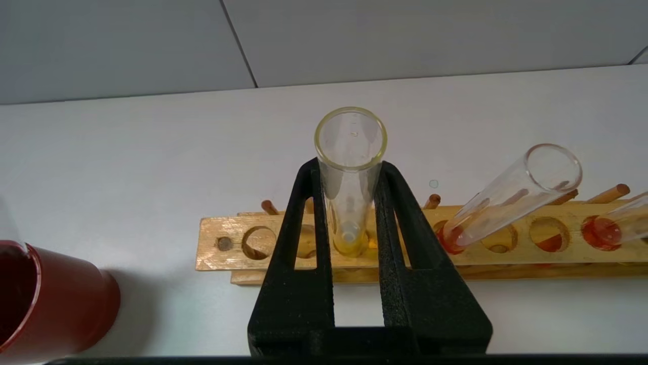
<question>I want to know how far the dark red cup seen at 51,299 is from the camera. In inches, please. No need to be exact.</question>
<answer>8 in</answer>
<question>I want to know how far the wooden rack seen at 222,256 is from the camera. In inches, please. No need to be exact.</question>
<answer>8 in</answer>
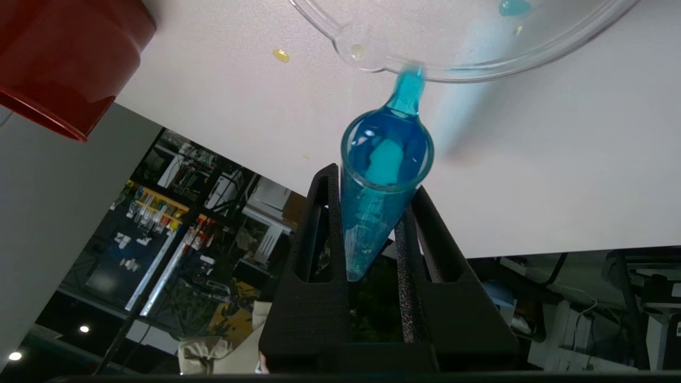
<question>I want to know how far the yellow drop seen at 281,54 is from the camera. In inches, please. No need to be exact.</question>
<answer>8 in</answer>
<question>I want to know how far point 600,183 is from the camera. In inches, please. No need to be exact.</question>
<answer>7 in</answer>
